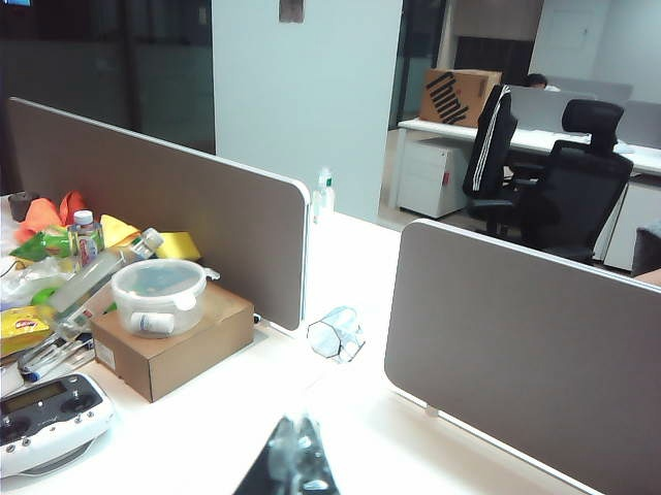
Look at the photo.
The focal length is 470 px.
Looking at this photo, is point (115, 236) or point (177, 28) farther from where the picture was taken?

Point (177, 28).

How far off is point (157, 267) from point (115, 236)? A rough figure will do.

About 21 cm.

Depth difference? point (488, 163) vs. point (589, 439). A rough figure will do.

About 156 cm.

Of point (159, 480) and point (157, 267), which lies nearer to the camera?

Point (159, 480).

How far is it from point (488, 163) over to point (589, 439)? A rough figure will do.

About 172 cm.

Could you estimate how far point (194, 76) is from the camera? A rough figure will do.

About 315 cm.

